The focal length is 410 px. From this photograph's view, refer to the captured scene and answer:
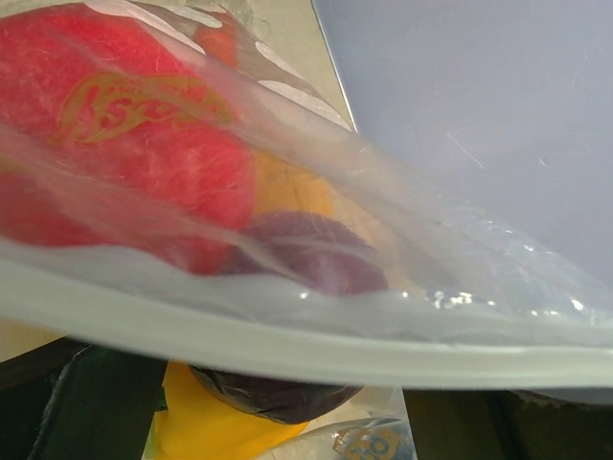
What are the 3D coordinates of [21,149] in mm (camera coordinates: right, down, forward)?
(-113, -32, 161)

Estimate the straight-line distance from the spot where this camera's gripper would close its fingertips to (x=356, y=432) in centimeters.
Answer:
29.3

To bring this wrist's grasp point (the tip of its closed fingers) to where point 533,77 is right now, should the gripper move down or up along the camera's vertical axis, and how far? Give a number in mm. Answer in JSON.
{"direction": "up", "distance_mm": 182}

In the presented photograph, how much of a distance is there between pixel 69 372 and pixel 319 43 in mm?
436

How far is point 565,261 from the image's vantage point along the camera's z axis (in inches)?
18.90

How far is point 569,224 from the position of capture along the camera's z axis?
0.463 m

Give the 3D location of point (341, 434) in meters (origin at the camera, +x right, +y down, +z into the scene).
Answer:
(0.032, 0.185, 0.372)

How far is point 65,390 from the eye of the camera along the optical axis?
0.078 metres

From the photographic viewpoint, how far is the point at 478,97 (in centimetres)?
45.7

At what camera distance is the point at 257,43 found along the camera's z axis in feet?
1.194

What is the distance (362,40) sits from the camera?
1.613 ft

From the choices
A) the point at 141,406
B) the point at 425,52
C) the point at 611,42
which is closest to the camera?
the point at 141,406

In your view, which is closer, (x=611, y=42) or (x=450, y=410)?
(x=450, y=410)

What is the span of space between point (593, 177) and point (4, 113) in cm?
50.3

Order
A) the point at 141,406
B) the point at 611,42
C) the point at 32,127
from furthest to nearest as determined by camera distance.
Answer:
the point at 611,42, the point at 32,127, the point at 141,406

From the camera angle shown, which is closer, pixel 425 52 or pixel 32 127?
pixel 32 127

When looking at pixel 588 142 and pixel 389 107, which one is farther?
pixel 389 107

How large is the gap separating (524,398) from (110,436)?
3.56 inches

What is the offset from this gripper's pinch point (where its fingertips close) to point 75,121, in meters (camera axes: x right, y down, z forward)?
(-0.088, -0.071, 0.023)

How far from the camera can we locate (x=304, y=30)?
0.426 m

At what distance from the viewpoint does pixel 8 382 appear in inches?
2.68

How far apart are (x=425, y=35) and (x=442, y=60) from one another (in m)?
0.033

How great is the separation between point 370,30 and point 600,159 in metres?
0.285

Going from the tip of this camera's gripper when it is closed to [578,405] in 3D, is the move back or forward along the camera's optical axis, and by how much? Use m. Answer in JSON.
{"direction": "back", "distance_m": 0.097}

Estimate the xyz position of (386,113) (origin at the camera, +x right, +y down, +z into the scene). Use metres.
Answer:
(0.100, -0.145, 0.515)

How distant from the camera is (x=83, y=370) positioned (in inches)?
3.34

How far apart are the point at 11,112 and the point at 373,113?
0.423 meters
